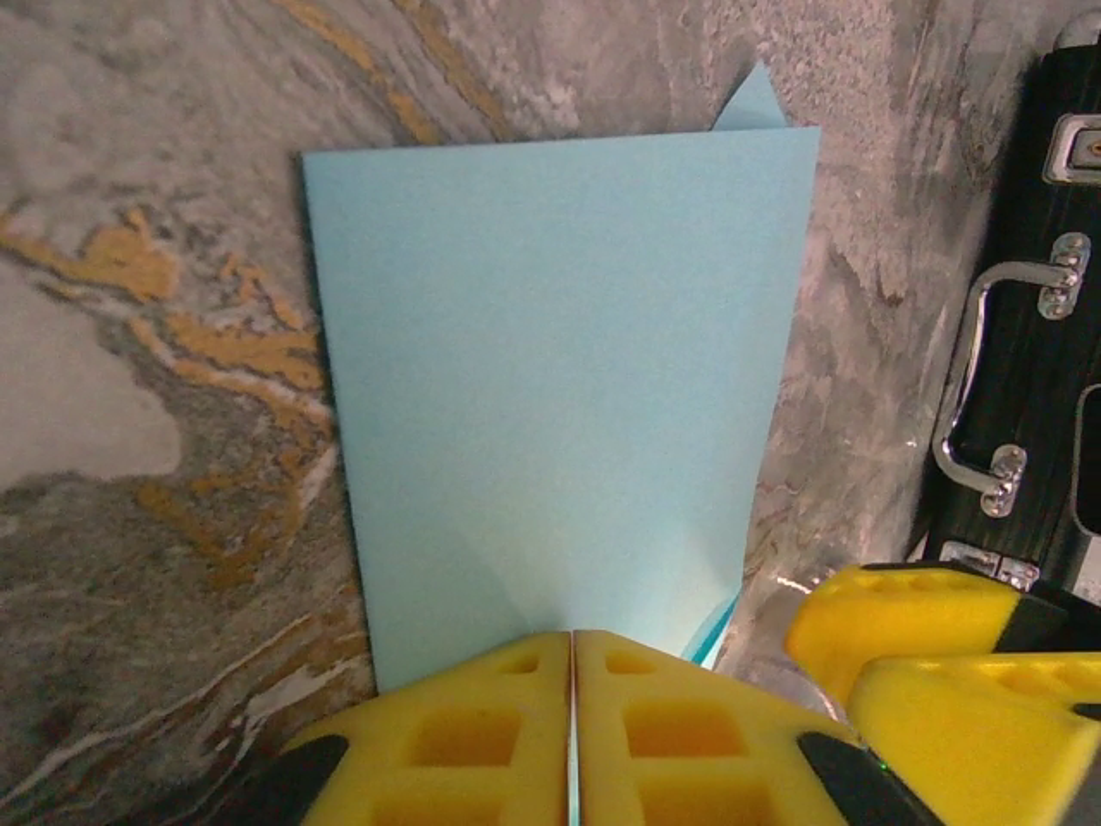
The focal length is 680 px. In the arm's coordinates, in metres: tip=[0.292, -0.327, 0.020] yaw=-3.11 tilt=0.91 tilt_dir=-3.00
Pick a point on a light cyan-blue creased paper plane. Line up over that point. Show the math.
Light cyan-blue creased paper plane: at (556, 317)
Going straight down, the gripper lands at: (541, 652)
Offset right in the picture ~ 0.000 m
Offset up in the picture ~ 0.049 m
Picture right, in the arm's axes = (cos(yaw), sin(yaw)) = (cos(-3.11), sin(-3.11)) = (-1.000, -0.032)
Picture up, in the arm's axes = (-sin(yaw), cos(yaw)) = (0.032, -1.000)
Move = offset right * picture right + offset up * picture up = 0.000 * (-1.000, -0.032) + 0.049 * (0.032, -1.000) = (0.002, -0.049) m
New position = tip + move = (0.292, -0.327) + (0.002, -0.049) = (0.294, -0.376) m
Distance to move = sqrt(0.002**2 + (-0.049)**2) = 0.049 m
Lined up to begin with (within 0.02 m)? 0.049 >= 0.02, so no
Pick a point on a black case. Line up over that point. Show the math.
Black case: at (1038, 362)
Going straight down, the gripper lands at: (541, 652)
Offset right in the picture ~ 0.293 m
Offset up in the picture ~ -0.018 m (measured parallel to the ground, though from here the point appears above the landing spot)
Picture right, in the arm's axes = (cos(yaw), sin(yaw)) = (cos(-3.11), sin(-3.11)) = (-1.000, -0.032)
Picture up, in the arm's axes = (-sin(yaw), cos(yaw)) = (0.032, -1.000)
Move = offset right * picture right + offset up * picture up = 0.293 * (-1.000, -0.032) + (-0.018) * (0.032, -1.000) = (-0.294, 0.009) m
New position = tip + move = (0.292, -0.327) + (-0.294, 0.009) = (-0.002, -0.318) m
Distance to move = sqrt((-0.294)**2 + 0.009**2) = 0.294 m
Lined up to begin with (within 0.02 m)? 0.294 >= 0.02, so no
